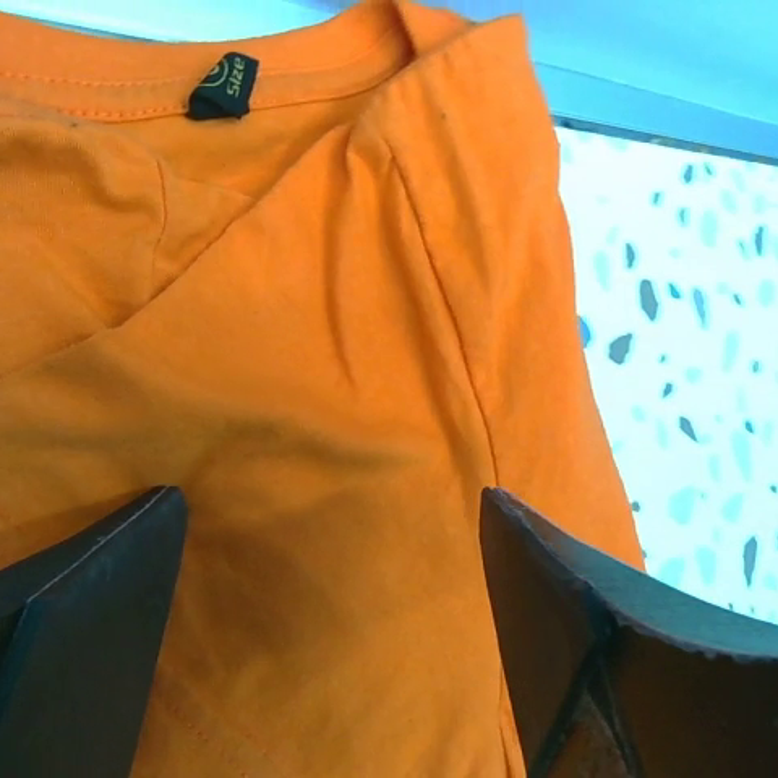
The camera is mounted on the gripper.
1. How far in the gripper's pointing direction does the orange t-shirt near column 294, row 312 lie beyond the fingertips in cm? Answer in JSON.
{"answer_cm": 4.1}
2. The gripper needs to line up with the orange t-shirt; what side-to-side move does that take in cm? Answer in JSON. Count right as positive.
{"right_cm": -0.9}
